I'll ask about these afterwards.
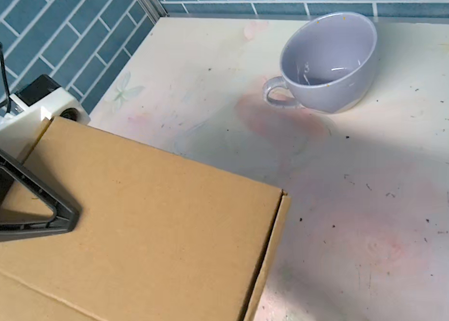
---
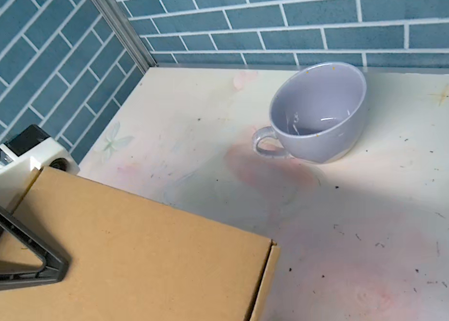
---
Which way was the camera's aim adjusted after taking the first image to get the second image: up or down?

up

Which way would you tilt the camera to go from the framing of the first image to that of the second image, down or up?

up

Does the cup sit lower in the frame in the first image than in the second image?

no

